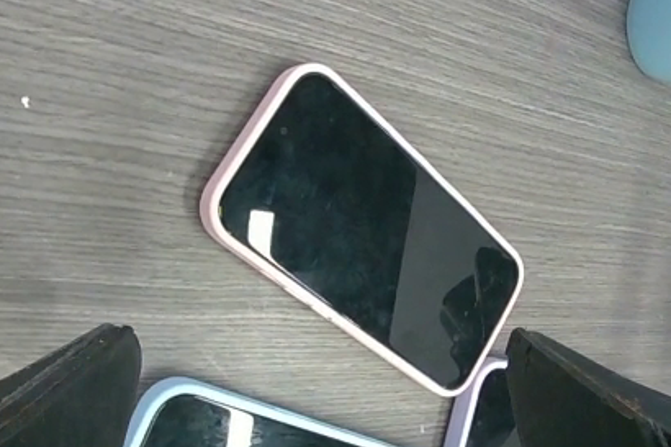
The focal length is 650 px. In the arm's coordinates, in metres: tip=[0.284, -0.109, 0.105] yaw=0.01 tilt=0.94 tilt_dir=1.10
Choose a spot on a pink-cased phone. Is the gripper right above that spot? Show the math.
Pink-cased phone: at (259, 120)
Where the gripper would land: (183, 296)
Gap right in the picture ≈ 0.024 m
Gap up in the picture ≈ 0.062 m
Picture right, in the arm's axes = (cos(yaw), sin(yaw)) = (cos(0.01), sin(0.01)) = (1.000, 0.010)
Picture up, in the arm's axes = (-sin(yaw), cos(yaw)) = (-0.010, 1.000)
Move = gap right × picture right + gap up × picture up = 0.024 × (1.000, 0.010) + 0.062 × (-0.010, 1.000) = (0.023, 0.062) m
Target = tip + move = (0.284, -0.109) + (0.023, 0.062) = (0.307, -0.047) m
Distance to move = √(0.023² + 0.062²) = 0.066 m
Lined up (within 0.02 m)? 0.066 ≥ 0.02, so no
